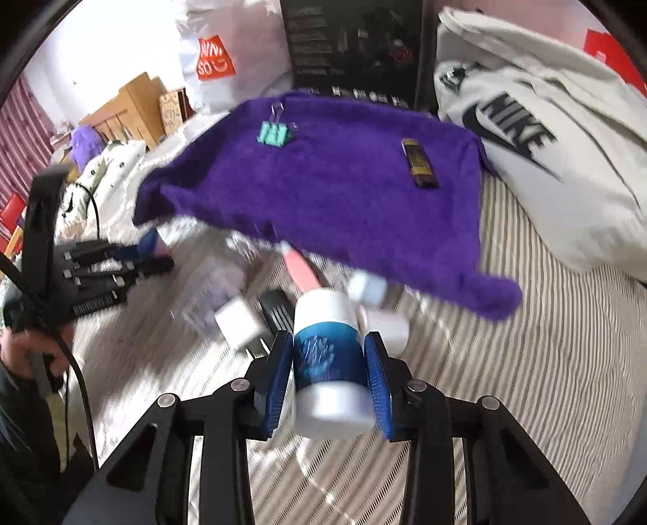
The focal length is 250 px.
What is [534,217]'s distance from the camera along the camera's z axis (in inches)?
7.27

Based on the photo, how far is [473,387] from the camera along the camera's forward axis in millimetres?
139

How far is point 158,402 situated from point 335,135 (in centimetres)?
30.8

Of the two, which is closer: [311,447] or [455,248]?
[311,447]

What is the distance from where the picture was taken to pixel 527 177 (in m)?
0.172

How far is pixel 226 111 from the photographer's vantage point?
1.214ft

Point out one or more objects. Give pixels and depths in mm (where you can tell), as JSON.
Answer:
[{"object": "purple soft toy", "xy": [85, 143]}, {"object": "pink striped curtain", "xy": [20, 133]}, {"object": "white-and-blue bottle", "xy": [330, 364], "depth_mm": 96}]

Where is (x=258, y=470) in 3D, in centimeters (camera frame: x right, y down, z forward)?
(-4.7, 13.1, 12.4)

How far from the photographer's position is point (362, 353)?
0.344 feet

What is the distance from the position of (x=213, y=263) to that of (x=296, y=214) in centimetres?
8.6

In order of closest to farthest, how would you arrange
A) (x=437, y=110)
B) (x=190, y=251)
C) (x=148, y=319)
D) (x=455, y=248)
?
1. (x=455, y=248)
2. (x=148, y=319)
3. (x=190, y=251)
4. (x=437, y=110)

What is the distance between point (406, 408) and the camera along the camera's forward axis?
0.065 metres

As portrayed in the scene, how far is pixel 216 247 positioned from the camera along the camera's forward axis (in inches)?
8.47

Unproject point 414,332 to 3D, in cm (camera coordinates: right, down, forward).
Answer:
(6.0, 4.0, 16.3)

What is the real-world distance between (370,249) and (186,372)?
0.165 m

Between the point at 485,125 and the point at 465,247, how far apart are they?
0.170 m

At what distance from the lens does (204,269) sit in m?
0.166

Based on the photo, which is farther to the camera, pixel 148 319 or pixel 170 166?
pixel 170 166
